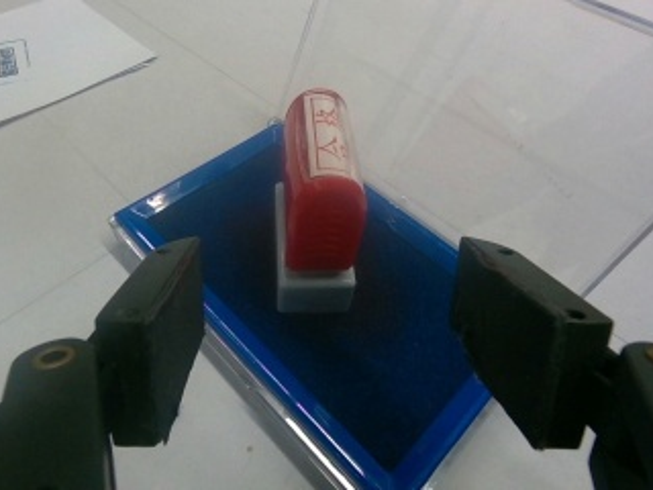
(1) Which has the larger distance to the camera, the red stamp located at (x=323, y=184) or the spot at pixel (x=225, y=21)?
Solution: the spot at pixel (x=225, y=21)
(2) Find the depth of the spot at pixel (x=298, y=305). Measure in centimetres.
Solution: 14.2 centimeters
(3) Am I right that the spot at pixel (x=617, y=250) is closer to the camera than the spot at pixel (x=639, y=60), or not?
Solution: yes
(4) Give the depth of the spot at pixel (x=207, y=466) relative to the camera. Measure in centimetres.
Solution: 12.9 centimeters
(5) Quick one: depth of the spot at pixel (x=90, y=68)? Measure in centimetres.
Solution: 23.3 centimeters
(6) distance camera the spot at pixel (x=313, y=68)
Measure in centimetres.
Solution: 25.6 centimeters
